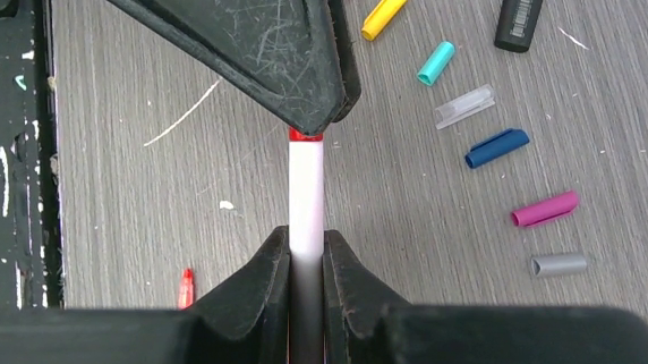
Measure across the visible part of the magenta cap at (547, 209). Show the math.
Actual span ≈ 4.4 cm
Edges: (513, 222), (578, 199)
Span in the image = sqrt((578 - 513)^2 + (222 - 199)^2) = 69 px
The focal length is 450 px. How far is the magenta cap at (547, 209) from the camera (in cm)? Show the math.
Distance from the camera = focal length * actual span / span in the image = 450 * 4.4 / 69 = 28.7 cm
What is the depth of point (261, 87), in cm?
10.4
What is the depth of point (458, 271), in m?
0.290
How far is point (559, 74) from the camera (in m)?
0.310
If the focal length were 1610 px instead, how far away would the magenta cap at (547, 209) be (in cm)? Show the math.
Distance from the camera = focal length * actual span / span in the image = 1610 * 4.4 / 69 = 102.7 cm
